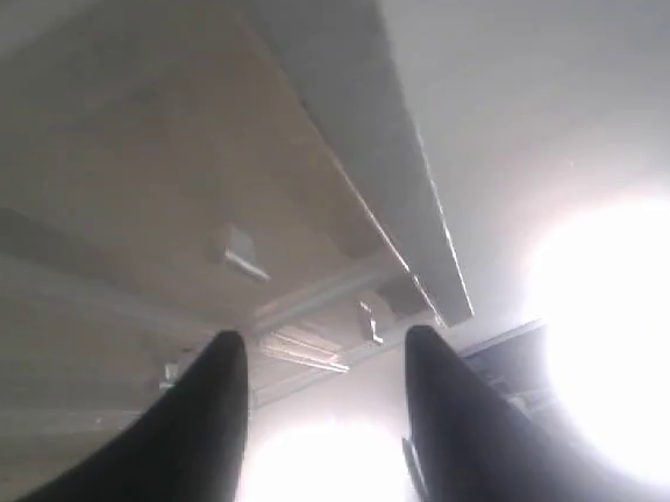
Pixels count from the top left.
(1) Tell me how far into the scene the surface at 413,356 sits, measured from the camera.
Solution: It's 4.7 inches away.
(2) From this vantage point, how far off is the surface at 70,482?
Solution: 2.7 inches or so.
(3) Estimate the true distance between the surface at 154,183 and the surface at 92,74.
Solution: Somewhere around 1.3 inches.
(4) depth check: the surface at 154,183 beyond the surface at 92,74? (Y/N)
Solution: Y
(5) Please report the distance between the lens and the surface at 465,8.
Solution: It's roughly 18.3 inches from the lens.
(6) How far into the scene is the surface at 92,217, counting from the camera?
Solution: 4.8 inches or so.
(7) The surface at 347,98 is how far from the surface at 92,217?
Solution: Estimated: 2.4 inches.
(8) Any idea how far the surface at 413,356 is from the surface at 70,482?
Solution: The distance is about 2.7 inches.
